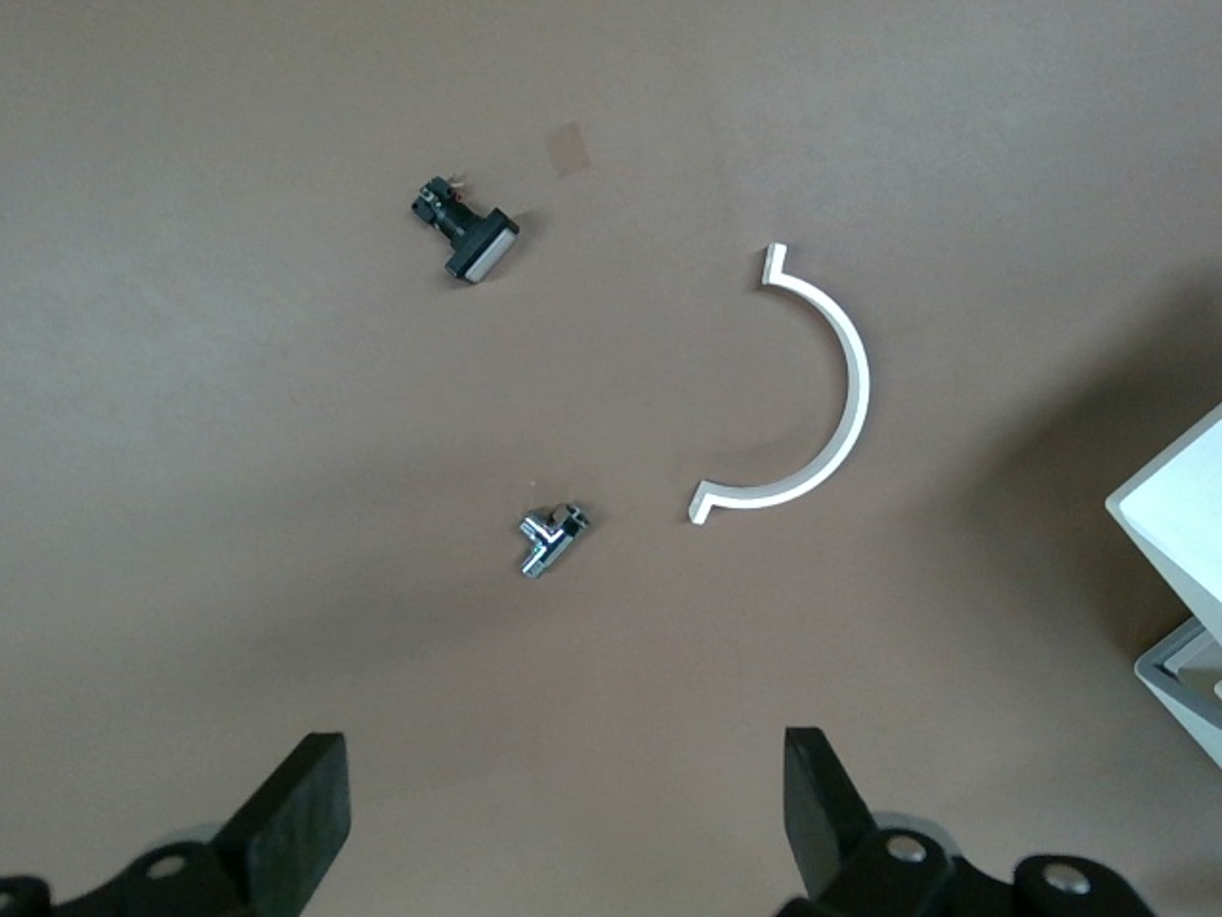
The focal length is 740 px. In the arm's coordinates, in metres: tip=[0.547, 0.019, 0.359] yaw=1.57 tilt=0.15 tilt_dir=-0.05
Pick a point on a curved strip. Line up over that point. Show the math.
Curved strip: at (711, 495)
Where the gripper would land: (605, 433)
Error right in the image: about 0.072 m
Error up in the image: about -0.043 m
Image right, in the arm's axes = (cos(yaw), sin(yaw)) = (cos(1.57), sin(1.57)) = (0.001, 1.000)
Image up, in the arm's axes = (-sin(yaw), cos(yaw)) = (-1.000, 0.001)
Move = error right * image right + error up * image up = 0.072 * (0.001, 1.000) + (-0.043) * (-1.000, 0.001) = (0.043, 0.072) m
Target = tip + move = (0.547, 0.019) + (0.043, 0.072) = (0.590, 0.091) m
Length of the move = sqrt(0.043^2 + 0.072^2) = 0.084 m
Lined up to begin with (within 0.02 m)? 0.084 >= 0.02, so no
